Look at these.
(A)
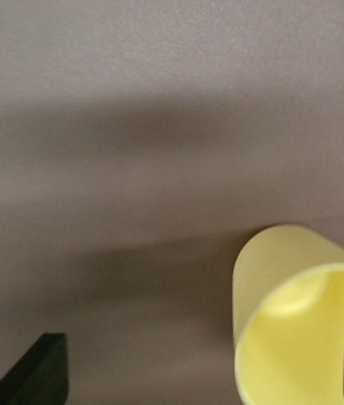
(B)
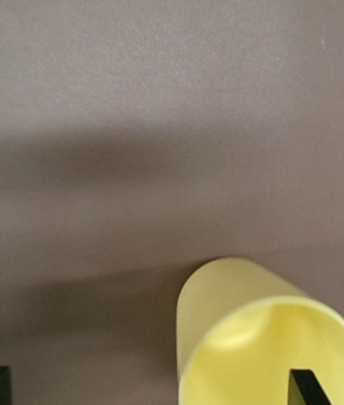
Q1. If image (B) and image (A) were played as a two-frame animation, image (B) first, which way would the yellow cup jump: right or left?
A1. Right

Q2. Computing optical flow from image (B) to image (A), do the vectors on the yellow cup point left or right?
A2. Right

